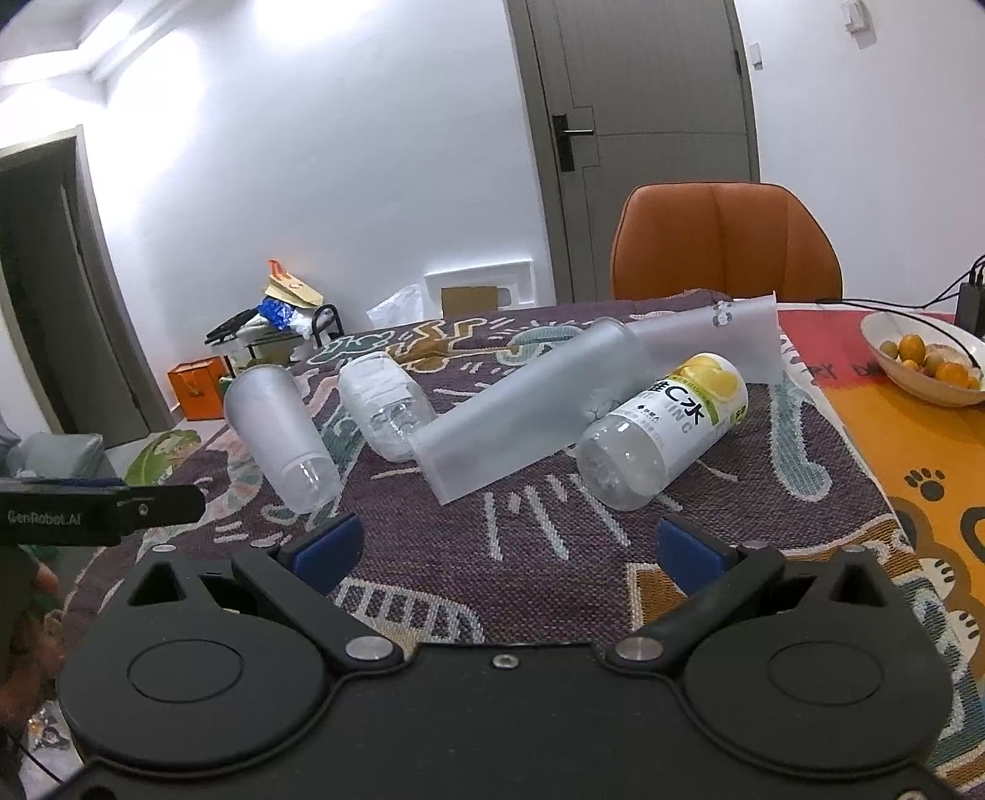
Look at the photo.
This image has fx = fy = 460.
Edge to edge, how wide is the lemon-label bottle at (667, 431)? approx. 0.058 m
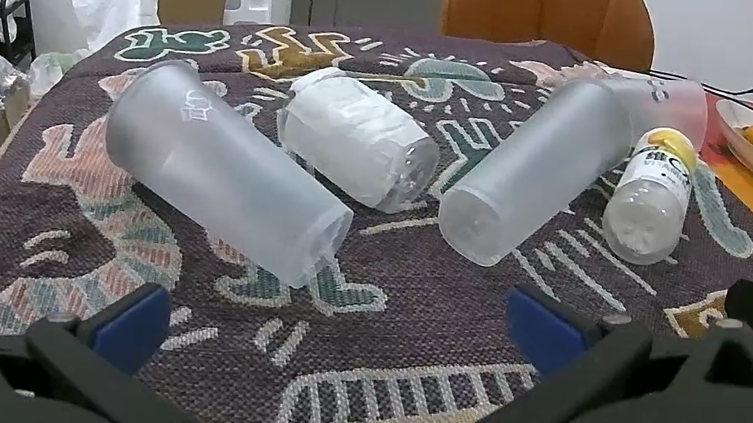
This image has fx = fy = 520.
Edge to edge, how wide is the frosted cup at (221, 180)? approx. 0.066 m
